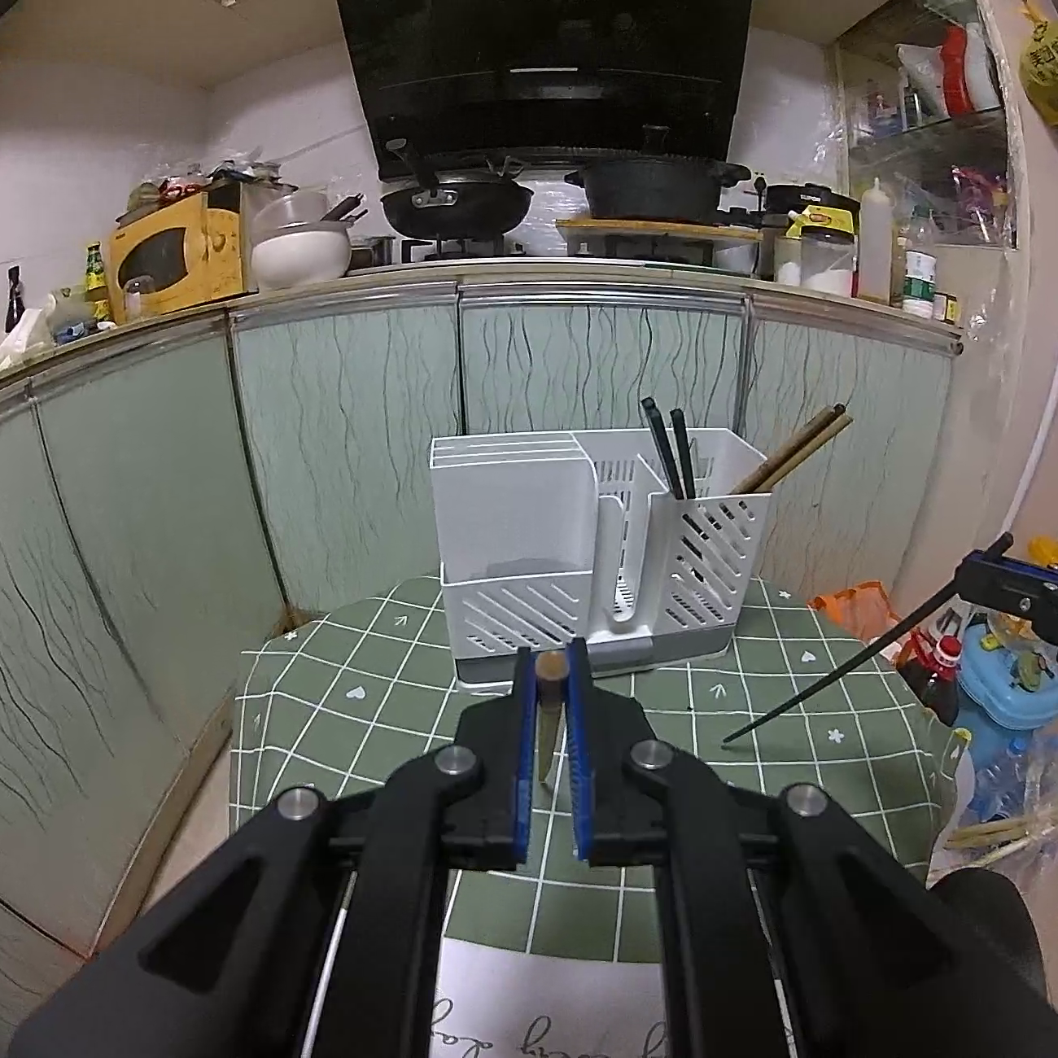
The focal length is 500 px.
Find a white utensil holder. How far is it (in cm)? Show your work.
Location: (561, 534)
Edges: (442, 563), (764, 534)
Span in pixels = √((764 − 442)² + (563 − 534)²) = 323 px
Actual span ≈ 24.2 cm
Distance = focal length × actual span / span in pixels = 500 × 24.2 / 323 = 37.5 cm
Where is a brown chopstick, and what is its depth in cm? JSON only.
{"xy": [769, 465], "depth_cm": 32.7}
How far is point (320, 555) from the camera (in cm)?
97.2
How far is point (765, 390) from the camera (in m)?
0.726
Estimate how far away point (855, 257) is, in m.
0.667
